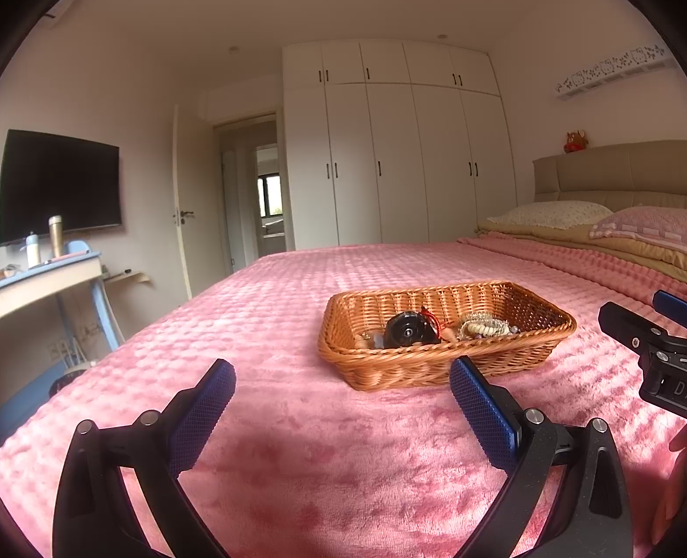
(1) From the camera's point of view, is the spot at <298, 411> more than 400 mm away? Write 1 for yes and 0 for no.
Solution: 0
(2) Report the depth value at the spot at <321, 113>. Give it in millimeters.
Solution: Looks like 1948 mm.
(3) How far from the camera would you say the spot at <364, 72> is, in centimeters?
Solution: The depth is 186.0 cm.
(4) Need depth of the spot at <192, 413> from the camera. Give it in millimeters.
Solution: Somewhere near 67 mm.
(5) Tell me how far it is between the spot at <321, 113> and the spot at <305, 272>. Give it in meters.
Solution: Just about 1.748 m.
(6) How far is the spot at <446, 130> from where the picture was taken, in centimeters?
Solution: 198.8 cm, roughly.
